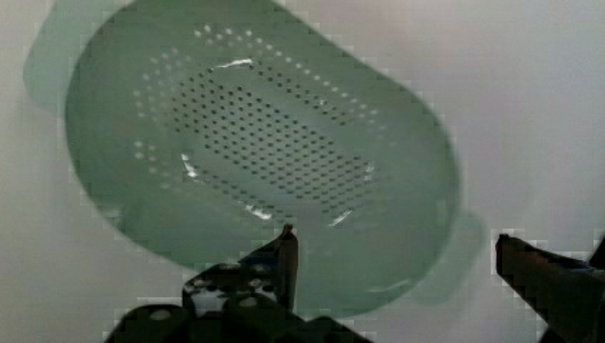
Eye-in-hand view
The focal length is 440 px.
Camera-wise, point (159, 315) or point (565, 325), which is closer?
point (159, 315)
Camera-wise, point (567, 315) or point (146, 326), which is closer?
point (146, 326)
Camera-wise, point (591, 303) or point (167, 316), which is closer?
point (167, 316)
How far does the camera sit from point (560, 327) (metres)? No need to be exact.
0.14
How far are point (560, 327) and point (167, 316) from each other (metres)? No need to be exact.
0.12
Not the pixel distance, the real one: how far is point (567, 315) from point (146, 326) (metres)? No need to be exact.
0.12
